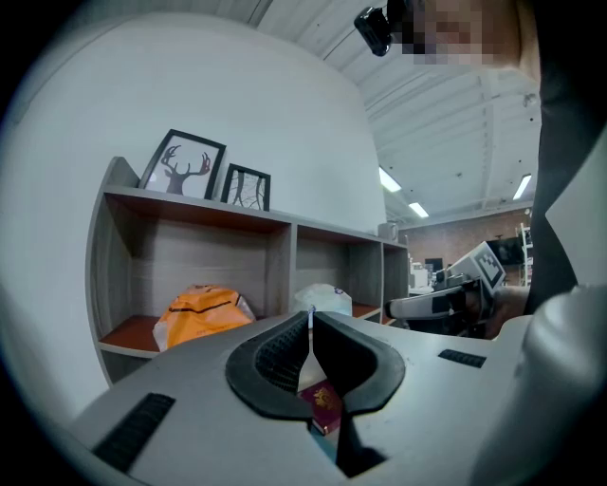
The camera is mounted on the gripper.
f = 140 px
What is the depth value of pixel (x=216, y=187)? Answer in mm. 291 millimeters
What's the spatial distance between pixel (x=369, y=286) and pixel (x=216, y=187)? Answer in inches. 20.3 inches
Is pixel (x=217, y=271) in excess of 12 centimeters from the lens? yes
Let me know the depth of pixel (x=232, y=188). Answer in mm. 299 millimeters
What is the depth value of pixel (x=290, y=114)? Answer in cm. 44.2 centimeters
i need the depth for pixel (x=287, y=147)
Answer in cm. 41.9 centimeters
